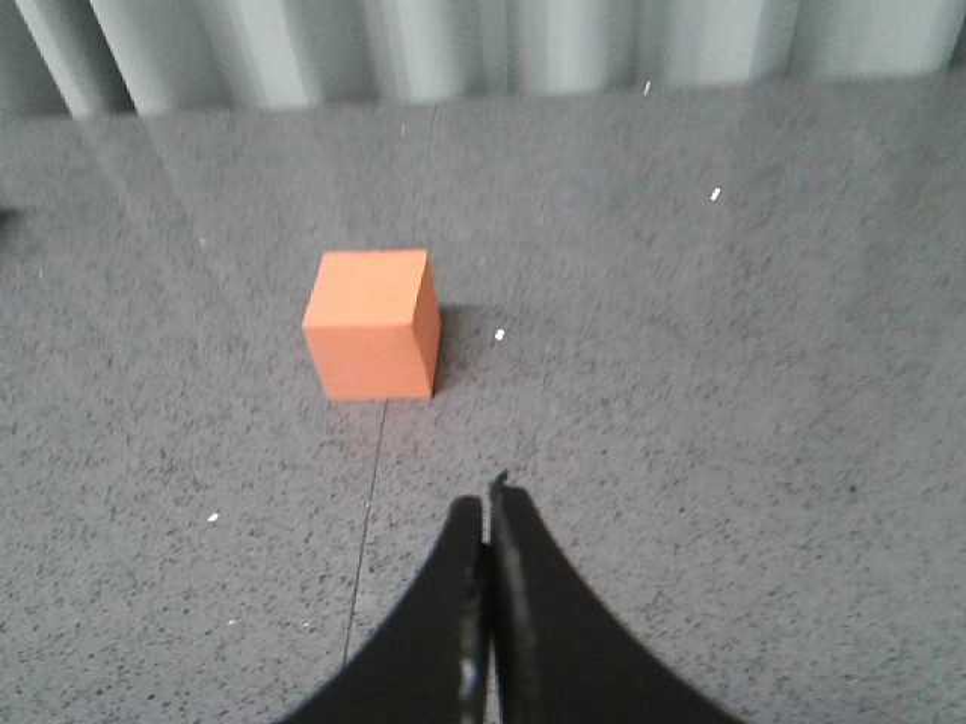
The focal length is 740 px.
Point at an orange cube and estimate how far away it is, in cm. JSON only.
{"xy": [370, 325], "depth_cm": 38.1}
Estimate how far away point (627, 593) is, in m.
0.336
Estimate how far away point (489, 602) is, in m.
0.089
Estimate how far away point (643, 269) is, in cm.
48.4
